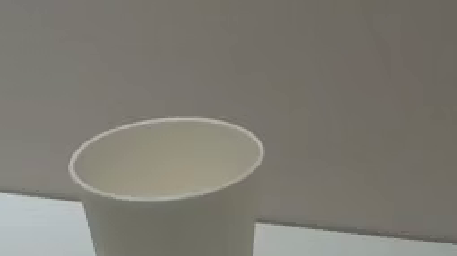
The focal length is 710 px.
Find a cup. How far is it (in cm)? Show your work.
Pixel: (190, 206)
Opposite edges: (95, 254), (251, 254)
Size in pixels = 251 - 95 = 156 px
Real size ~ 7.1 cm
Distance from the camera = focal length * real size / size in pixels = 710 * 7.1 / 156 = 32.3 cm
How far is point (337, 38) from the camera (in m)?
0.423
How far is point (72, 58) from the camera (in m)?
0.469
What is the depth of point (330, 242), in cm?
46.3
